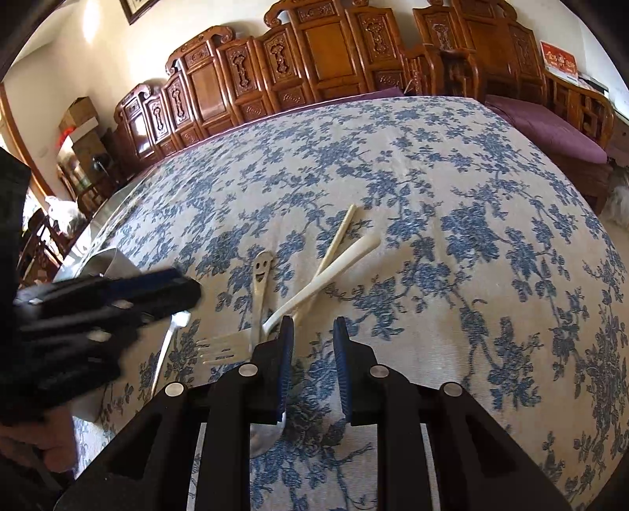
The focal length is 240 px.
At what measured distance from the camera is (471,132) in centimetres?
26.8

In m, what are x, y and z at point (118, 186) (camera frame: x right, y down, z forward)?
(-1.503, -0.608, 1.342)

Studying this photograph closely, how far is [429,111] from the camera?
347 mm

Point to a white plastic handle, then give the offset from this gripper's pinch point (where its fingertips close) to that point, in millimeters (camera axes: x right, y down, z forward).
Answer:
(326, 275), offset (9, -29, 40)

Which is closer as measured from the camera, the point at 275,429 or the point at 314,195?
the point at 275,429

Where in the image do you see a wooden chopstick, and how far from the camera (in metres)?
(338, 240), 0.193 metres

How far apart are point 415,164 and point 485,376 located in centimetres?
22.5

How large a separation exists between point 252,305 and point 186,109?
5.067 feet

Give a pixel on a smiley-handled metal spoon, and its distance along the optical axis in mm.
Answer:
(262, 271), 197 mm

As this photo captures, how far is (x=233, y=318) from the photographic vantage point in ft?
0.58

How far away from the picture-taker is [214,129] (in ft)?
3.87

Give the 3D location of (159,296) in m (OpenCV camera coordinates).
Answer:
(-0.080, 0.016, 0.107)

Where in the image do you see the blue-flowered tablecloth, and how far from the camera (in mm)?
[452, 197], 193 mm

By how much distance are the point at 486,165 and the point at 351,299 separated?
0.743 feet

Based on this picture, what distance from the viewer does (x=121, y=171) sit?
139.5cm

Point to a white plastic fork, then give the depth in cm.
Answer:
(220, 348), 16.1 cm

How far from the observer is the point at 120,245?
35.5cm

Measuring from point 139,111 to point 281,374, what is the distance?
78.51 inches

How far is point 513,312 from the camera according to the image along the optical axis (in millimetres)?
115

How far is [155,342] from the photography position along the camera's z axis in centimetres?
18.1

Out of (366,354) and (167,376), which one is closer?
(366,354)

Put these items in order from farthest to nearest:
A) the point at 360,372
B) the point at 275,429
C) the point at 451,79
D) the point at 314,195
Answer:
the point at 451,79, the point at 314,195, the point at 275,429, the point at 360,372
